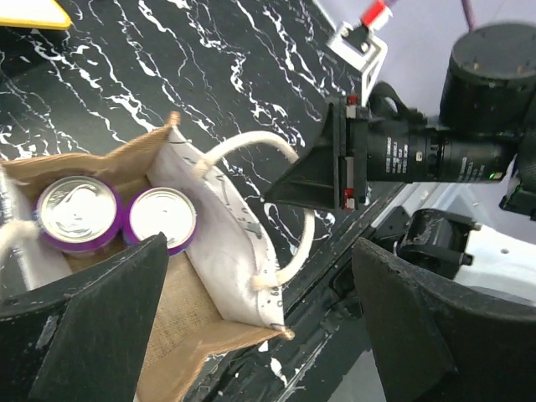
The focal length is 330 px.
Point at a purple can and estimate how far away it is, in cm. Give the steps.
Location: (162, 209)
Edges: (127, 210), (195, 228)
Size in the image = √((195 − 127)² + (228 − 210)²) = 70 px
Actual size ≈ 5.9 cm
Distance from the camera = focal length × actual size ÷ size in the image = 330 × 5.9 ÷ 70 = 27.8 cm
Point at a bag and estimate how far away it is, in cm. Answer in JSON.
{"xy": [220, 306], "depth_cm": 34.9}
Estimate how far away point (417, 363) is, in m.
0.086
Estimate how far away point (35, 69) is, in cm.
37.0
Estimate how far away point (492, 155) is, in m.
0.242
